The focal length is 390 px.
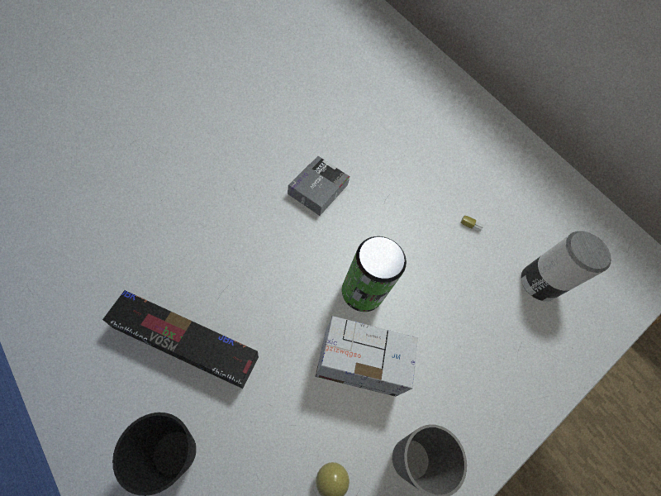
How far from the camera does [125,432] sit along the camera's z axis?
39.0cm

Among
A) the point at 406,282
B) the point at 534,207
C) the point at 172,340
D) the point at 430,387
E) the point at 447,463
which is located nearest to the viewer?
the point at 447,463

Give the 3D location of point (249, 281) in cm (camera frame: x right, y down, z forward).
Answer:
(-12.2, 5.0, 58.7)

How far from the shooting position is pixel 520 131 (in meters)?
0.823

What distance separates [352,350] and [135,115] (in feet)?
1.871

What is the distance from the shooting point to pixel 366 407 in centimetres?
52.6

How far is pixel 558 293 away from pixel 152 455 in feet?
1.981

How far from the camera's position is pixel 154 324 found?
1.645ft

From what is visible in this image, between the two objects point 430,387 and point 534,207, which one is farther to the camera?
point 534,207

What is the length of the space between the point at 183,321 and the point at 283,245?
0.627ft

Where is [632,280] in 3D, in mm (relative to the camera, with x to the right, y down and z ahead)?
(527, 57, 684)

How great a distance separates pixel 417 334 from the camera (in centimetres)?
58.5

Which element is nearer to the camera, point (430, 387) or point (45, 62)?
point (430, 387)

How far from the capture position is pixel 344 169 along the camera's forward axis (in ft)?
2.335

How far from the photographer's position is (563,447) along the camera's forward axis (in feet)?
4.246

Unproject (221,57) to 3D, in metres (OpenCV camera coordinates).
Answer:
(-0.225, -0.391, 0.805)

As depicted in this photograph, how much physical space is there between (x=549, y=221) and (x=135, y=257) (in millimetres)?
709

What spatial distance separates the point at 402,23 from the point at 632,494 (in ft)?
5.186

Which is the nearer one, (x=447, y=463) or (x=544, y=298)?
(x=447, y=463)

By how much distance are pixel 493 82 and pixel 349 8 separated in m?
0.386

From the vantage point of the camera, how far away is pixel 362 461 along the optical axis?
19.52 inches

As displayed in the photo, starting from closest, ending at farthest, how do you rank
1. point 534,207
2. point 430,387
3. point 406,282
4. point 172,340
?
point 172,340
point 430,387
point 406,282
point 534,207

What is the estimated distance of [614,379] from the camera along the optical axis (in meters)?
1.430
